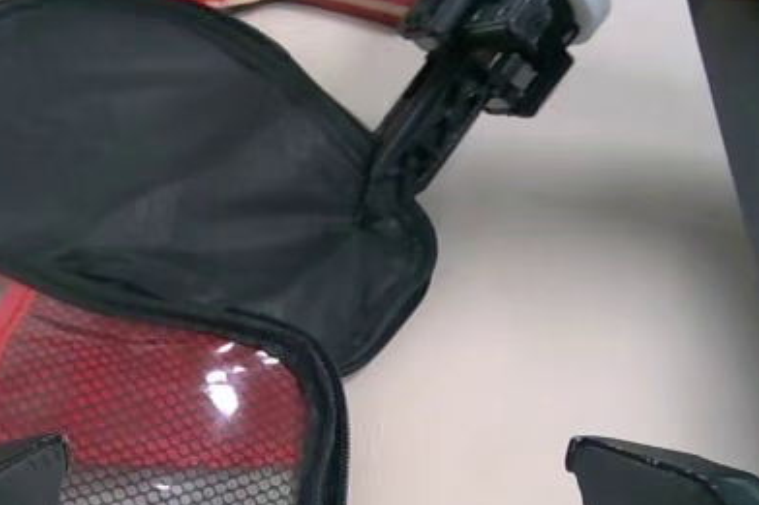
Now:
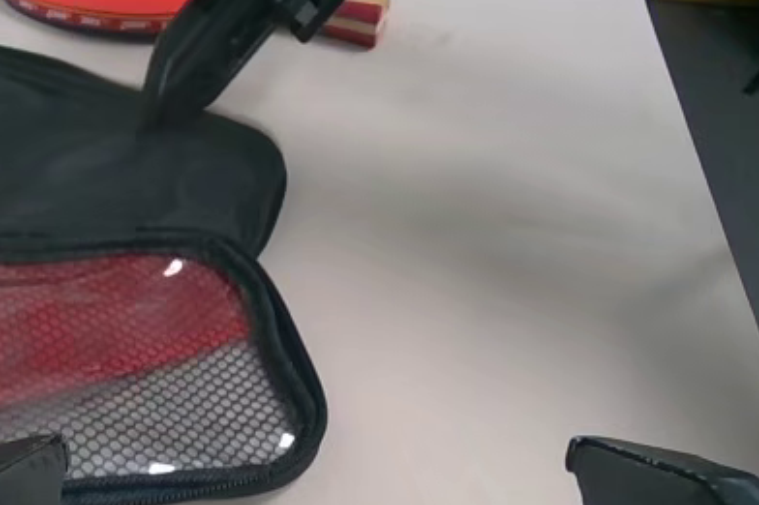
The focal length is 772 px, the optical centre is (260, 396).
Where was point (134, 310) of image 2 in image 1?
[188, 398]
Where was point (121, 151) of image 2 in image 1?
[266, 211]
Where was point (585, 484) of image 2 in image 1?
on the gripper
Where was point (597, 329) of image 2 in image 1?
out of view
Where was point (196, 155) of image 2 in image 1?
[342, 235]
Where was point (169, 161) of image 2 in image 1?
[310, 235]
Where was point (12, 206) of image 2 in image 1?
[131, 244]
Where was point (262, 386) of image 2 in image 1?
out of view
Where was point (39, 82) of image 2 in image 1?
[224, 116]
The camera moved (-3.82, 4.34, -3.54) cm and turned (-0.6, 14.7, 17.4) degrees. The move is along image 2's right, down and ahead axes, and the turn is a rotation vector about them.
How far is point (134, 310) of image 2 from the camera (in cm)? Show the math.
Same point in image 1: (188, 398)
Lens distortion: small
With the camera's turn undone = (188, 398) rotated by (0.6, -14.7, -17.4) degrees = (-15, 444)
Parallax in x = -15 − 134 = -149 px
Pixels from centre = -15 − 260 = -275 px
Depth = (focal length × move right − pixels from centre × move ahead) / parallax = (772 × (-3.82) − (-275) × (-3.54)) / (-149) = (-2949.04 − 973.5) / (-149) = -3922.54 / (-149) = 26.3 cm
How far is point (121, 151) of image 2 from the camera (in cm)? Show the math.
Same point in image 1: (266, 211)
Lens distortion: small
With the camera's turn undone = (266, 211) rotated by (0.6, -14.7, -17.4) degrees = (6, 233)
Parallax in x = 6 − 121 = -115 px
Pixels from centre = 6 − 260 = -254 px
Depth = (focal length × move right − pixels from centre × move ahead) / parallax = (772 × (-3.82) − (-254) × (-3.54)) / (-115) = (-2949.04 − 899.16) / (-115) = -3848.2 / (-115) = 33.5 cm
